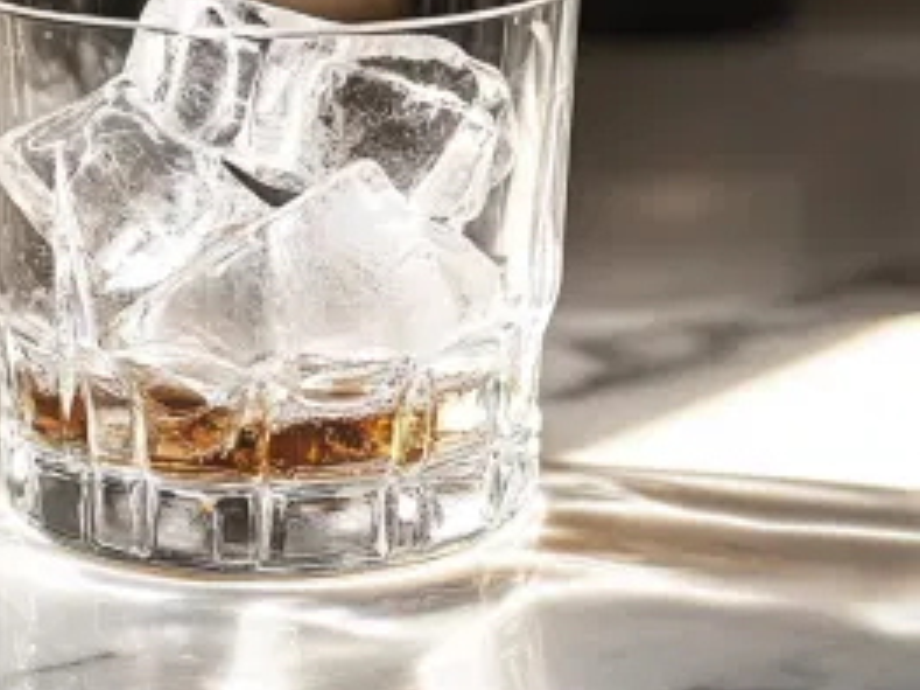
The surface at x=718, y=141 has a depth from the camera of 103 centimetres.
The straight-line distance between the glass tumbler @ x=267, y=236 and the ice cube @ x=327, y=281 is 1 centimetre.
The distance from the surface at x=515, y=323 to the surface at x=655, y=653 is 6 centimetres.
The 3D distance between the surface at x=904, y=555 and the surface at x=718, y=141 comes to 27 centimetres.
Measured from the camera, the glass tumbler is 73 centimetres away.
